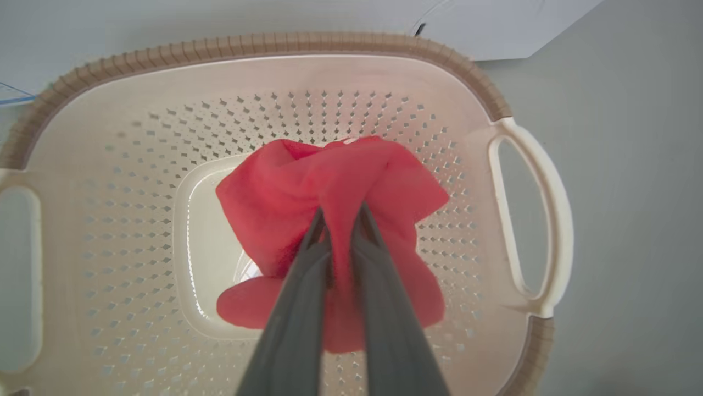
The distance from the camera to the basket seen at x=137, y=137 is 8.2in.
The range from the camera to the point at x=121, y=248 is 8.1in.
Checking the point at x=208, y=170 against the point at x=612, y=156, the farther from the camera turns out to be the point at x=612, y=156.
